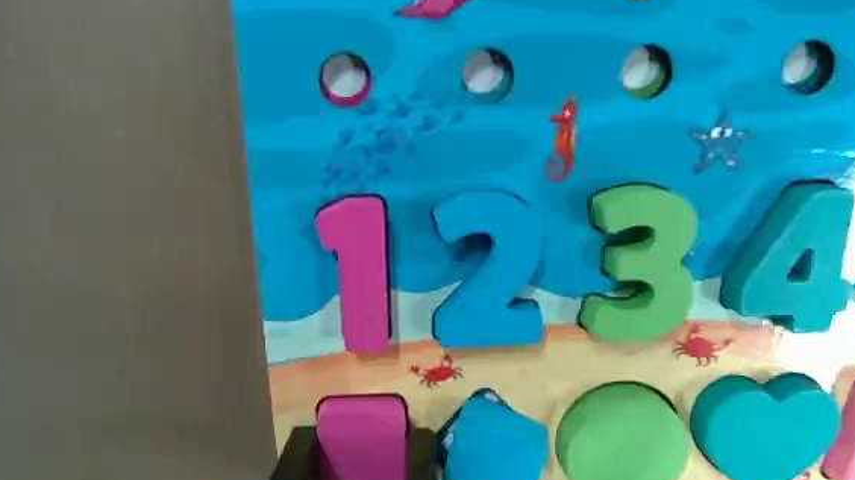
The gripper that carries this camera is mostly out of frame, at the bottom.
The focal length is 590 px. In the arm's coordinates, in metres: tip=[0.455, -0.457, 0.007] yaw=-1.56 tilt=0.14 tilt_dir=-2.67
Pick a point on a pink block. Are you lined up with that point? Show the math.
Pink block: at (364, 427)
Where the gripper would land: (364, 459)
Offset right in the picture ≈ 0.001 m
Offset up in the picture ≈ 0.016 m
Picture right, in the arm's axes = (cos(yaw), sin(yaw)) = (cos(-1.56), sin(-1.56)) = (0.011, -1.000)
Picture up, in the arm's axes = (-sin(yaw), cos(yaw)) = (1.000, 0.011)
Move = offset right × picture right + offset up × picture up = 0.001 × (0.011, -1.000) + 0.016 × (1.000, 0.011) = (0.016, -0.001) m
Target = tip + move = (0.455, -0.457) + (0.016, -0.001) = (0.471, -0.458) m
Distance to move = √(0.016² + (-0.001)²) = 0.016 m
Lined up (within 0.02 m)? 0.016 < 0.02, so yes
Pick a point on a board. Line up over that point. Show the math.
Board: at (563, 146)
Where the gripper would land: (364, 459)
Offset right in the picture ≈ 0.048 m
Offset up in the picture ≈ 0.081 m
Picture right, in the arm's axes = (cos(yaw), sin(yaw)) = (cos(-1.56), sin(-1.56)) = (0.011, -1.000)
Picture up, in the arm's axes = (-sin(yaw), cos(yaw)) = (1.000, 0.011)
Move = offset right × picture right + offset up × picture up = 0.048 × (0.011, -1.000) + 0.081 × (1.000, 0.011) = (0.082, -0.047) m
Target = tip + move = (0.455, -0.457) + (0.082, -0.047) = (0.537, -0.504) m
Distance to move = √(0.082² + (-0.047)²) = 0.095 m
Lined up to begin with (within 0.02 m)? 0.095 ≥ 0.02, so no
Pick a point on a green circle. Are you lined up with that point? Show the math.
Green circle: at (623, 438)
Where the gripper would land: (364, 459)
Offset right in the picture ≈ 0.068 m
Offset up in the picture ≈ 0.006 m
Picture right, in the arm's axes = (cos(yaw), sin(yaw)) = (cos(-1.56), sin(-1.56)) = (0.011, -1.000)
Picture up, in the arm's axes = (-sin(yaw), cos(yaw)) = (1.000, 0.011)
Move = offset right × picture right + offset up × picture up = 0.068 × (0.011, -1.000) + 0.006 × (1.000, 0.011) = (0.007, -0.068) m
Target = tip + move = (0.455, -0.457) + (0.007, -0.068) = (0.462, -0.525) m
Distance to move = √(0.007² + (-0.068)²) = 0.068 m
Lined up (within 0.02 m)? 0.068 ≥ 0.02, so no
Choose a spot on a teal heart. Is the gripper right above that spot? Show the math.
Teal heart: at (761, 433)
Where the gripper would land: (364, 459)
Offset right in the picture ≈ 0.106 m
Offset up in the picture ≈ 0.006 m
Picture right, in the arm's axes = (cos(yaw), sin(yaw)) = (cos(-1.56), sin(-1.56)) = (0.011, -1.000)
Picture up, in the arm's axes = (-sin(yaw), cos(yaw)) = (1.000, 0.011)
Move = offset right × picture right + offset up × picture up = 0.106 × (0.011, -1.000) + 0.006 × (1.000, 0.011) = (0.007, -0.106) m
Target = tip + move = (0.455, -0.457) + (0.007, -0.106) = (0.462, -0.563) m
Distance to move = √(0.007² + (-0.106)²) = 0.106 m
Lined up (within 0.02 m)? 0.106 ≥ 0.02, so no
